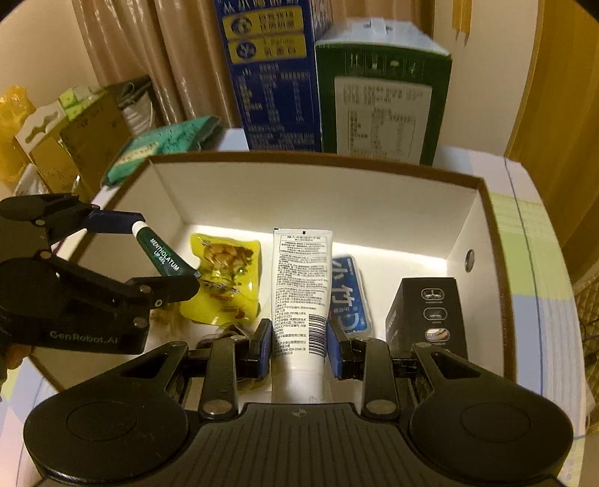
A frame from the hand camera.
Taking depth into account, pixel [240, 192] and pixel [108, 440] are 26.8 cm apart.
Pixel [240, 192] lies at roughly 28.3 cm from the camera.
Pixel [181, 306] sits 26.8 cm from the camera.
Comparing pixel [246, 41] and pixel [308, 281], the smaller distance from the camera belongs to pixel [308, 281].
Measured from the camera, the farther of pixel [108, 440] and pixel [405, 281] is pixel [405, 281].
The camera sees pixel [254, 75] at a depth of 24.0 cm.
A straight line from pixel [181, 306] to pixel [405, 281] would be 21.4 cm long.
